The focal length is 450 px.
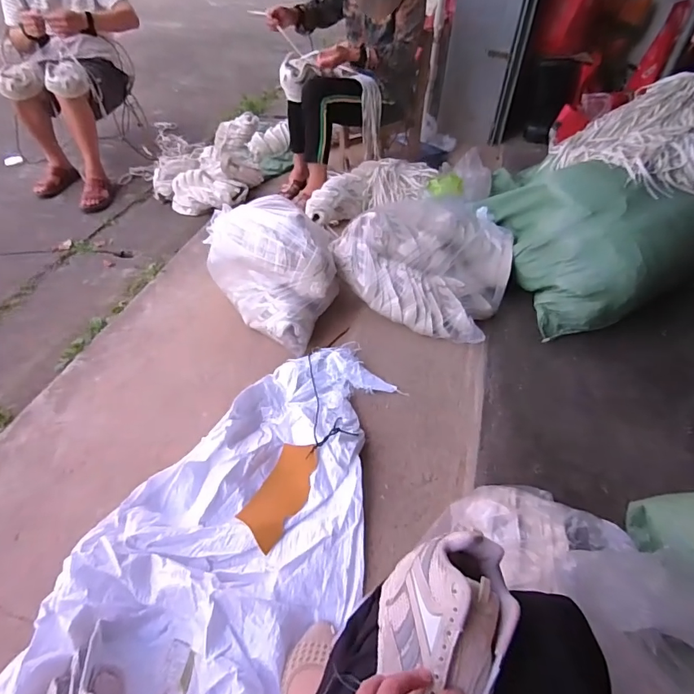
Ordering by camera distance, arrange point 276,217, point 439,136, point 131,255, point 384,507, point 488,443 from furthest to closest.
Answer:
point 439,136 → point 131,255 → point 276,217 → point 488,443 → point 384,507

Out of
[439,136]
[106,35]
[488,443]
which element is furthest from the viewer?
[439,136]

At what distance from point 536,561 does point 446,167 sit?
1.932 m

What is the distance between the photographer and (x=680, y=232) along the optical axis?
1.268 metres

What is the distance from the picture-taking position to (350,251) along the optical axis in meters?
1.385

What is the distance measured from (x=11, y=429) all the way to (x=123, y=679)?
73.3 centimetres

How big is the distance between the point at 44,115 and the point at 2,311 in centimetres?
106.4

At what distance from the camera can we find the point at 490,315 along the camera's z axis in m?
1.410

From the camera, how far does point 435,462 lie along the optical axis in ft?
3.493

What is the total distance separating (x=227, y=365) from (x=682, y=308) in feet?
4.950

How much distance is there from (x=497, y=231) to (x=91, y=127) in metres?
1.862

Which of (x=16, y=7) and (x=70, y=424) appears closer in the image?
(x=70, y=424)

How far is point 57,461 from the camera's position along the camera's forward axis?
1104 mm

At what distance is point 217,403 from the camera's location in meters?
1.225

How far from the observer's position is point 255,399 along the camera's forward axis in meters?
1.148

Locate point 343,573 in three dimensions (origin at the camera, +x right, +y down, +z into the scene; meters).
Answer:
(-0.007, 0.443, 0.873)

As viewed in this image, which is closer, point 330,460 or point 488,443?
point 330,460

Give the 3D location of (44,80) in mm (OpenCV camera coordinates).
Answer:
(-1290, -1134, 1902)

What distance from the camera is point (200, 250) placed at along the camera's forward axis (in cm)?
180.1

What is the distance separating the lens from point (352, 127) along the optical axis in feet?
7.277

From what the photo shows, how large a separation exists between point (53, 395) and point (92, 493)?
0.359 m

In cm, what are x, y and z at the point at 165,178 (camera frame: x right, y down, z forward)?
(-83.3, -77.1, 204.2)

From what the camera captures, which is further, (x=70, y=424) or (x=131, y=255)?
(x=131, y=255)
